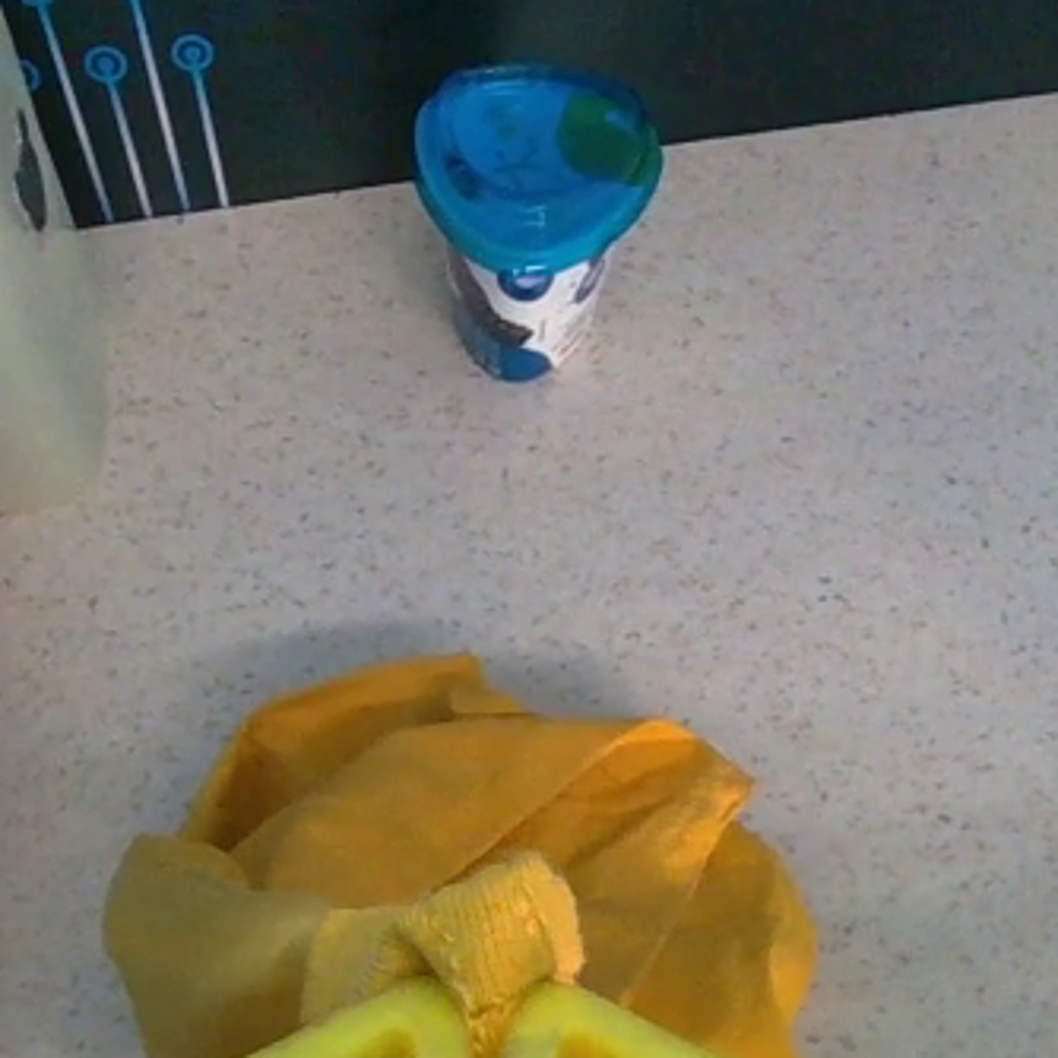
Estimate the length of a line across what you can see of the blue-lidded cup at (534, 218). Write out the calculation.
Real size ~ 8.4 cm
Edge pixels: (416, 157), (609, 258)
Size in the image = sqrt((609 - 416)**2 + (258 - 157)**2) = 218 px
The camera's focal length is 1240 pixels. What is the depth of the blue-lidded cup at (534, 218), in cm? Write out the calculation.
Depth = focal length * real size / size in the image = 1240 * 8.4 / 218 = 47.8 cm
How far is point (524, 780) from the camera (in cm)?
40.1
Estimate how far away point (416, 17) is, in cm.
53.3
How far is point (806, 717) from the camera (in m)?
0.47
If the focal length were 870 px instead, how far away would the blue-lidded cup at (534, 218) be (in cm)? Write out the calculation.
Depth = focal length * real size / size in the image = 870 * 8.4 / 218 = 33.5 cm
